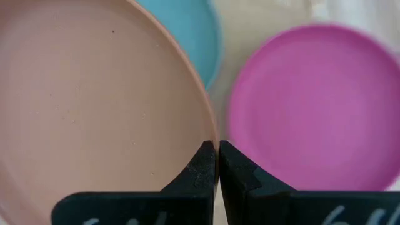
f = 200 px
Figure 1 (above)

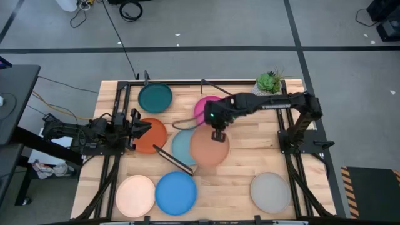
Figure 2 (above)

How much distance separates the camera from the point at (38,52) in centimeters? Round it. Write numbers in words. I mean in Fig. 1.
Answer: Thirteen centimetres.
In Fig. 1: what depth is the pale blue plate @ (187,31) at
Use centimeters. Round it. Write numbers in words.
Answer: Twenty-three centimetres.
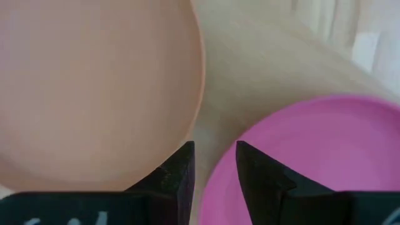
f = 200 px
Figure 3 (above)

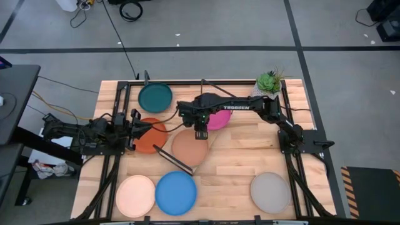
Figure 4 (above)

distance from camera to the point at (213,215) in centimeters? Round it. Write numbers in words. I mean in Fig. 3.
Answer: Seventeen centimetres.
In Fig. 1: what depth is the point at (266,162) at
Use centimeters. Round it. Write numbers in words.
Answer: Twenty-three centimetres.
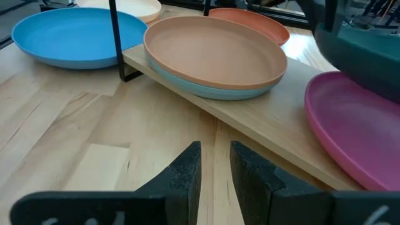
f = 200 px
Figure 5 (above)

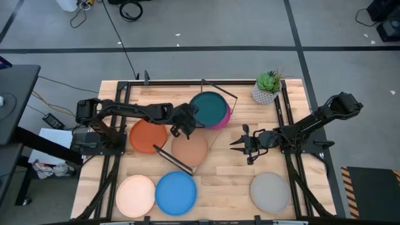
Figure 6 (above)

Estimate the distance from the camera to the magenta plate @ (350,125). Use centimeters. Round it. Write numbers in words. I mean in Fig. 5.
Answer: Twenty-three centimetres.
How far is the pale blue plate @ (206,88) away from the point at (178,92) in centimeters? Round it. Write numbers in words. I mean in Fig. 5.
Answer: Four centimetres.
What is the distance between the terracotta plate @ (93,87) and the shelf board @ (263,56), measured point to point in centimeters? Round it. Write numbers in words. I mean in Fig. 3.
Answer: Thirteen centimetres.
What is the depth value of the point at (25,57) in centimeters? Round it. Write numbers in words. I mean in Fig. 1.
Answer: Thirteen centimetres.
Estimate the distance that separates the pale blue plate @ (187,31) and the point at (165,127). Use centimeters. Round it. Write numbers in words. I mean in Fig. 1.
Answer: Fifteen centimetres.
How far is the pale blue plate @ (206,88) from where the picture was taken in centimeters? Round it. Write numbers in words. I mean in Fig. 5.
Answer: Twenty-one centimetres.
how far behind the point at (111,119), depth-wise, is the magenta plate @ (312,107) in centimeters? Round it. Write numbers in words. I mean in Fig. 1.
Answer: Eleven centimetres.
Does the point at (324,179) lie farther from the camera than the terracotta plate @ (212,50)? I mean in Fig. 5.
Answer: No.
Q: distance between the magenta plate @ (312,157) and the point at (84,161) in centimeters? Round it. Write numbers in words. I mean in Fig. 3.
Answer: Nineteen centimetres.
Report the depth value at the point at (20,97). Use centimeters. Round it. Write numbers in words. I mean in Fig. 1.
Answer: Thirteen centimetres.
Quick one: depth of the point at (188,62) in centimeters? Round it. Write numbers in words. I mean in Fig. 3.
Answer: Fourteen centimetres.
